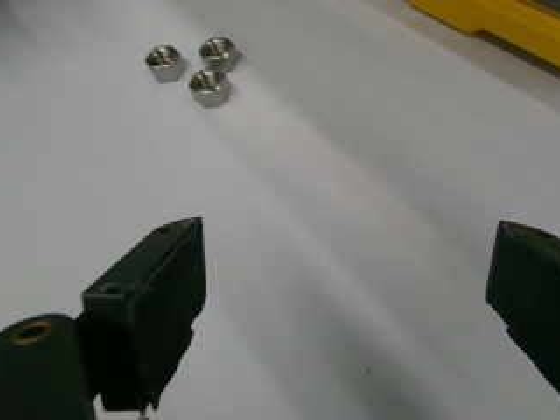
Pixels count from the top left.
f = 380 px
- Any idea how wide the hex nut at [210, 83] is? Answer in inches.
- 0.8 in
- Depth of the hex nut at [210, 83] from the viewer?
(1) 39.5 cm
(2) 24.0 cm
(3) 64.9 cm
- (2) 24.0 cm
